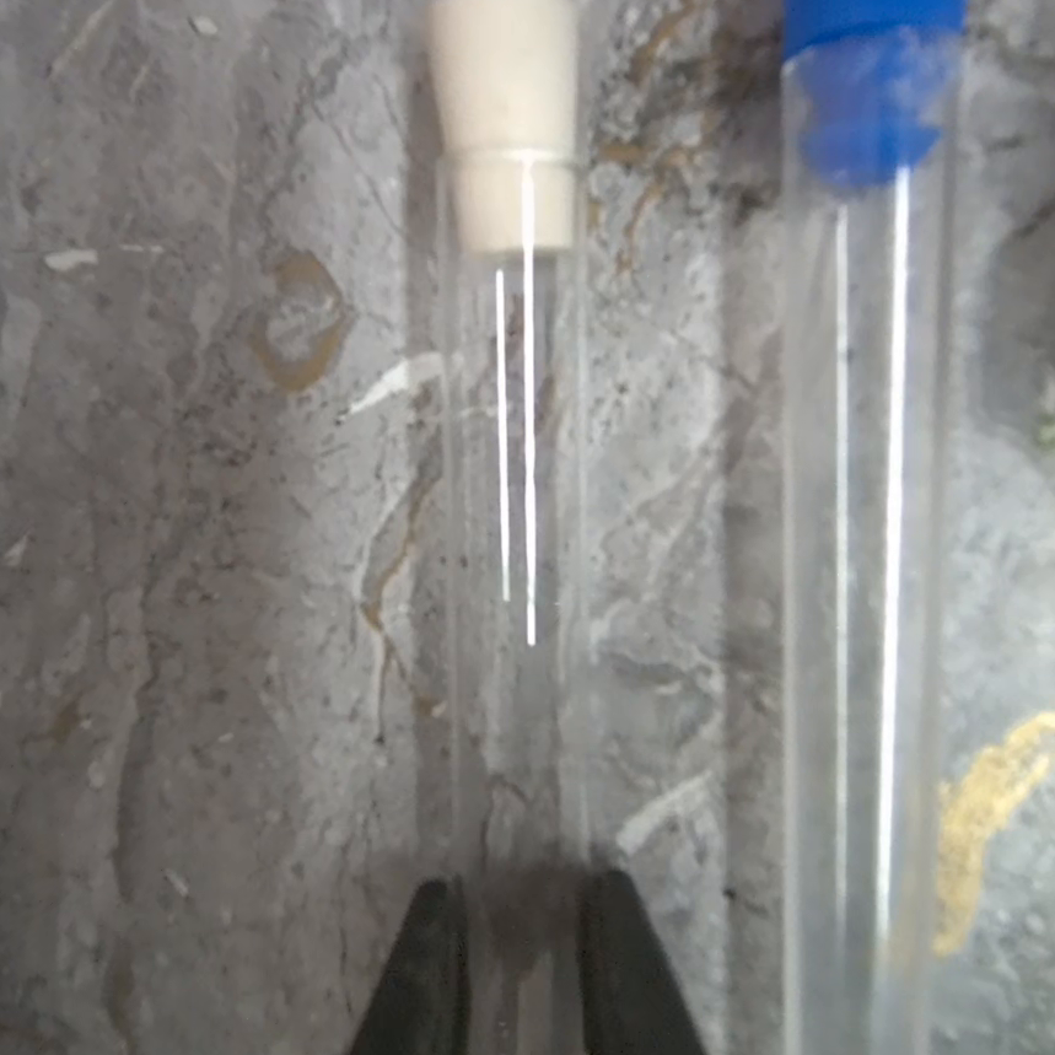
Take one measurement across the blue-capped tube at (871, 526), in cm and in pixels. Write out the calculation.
Actual size ≈ 1.6 cm
Endpoints: (784, 523), (937, 529)
Size in the image = √((937 - 784)² + (529 - 523)²) = 153 px
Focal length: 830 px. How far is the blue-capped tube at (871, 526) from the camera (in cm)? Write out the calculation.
Distance from the camera = focal length × actual size / size in the image = 830 × 1.6 / 153 = 8.7 cm
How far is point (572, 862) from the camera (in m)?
0.097
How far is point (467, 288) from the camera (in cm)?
9.0
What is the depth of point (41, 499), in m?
0.101
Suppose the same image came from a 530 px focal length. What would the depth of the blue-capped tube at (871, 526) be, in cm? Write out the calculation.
Distance from the camera = focal length × actual size / size in the image = 530 × 1.6 / 153 = 5.5 cm
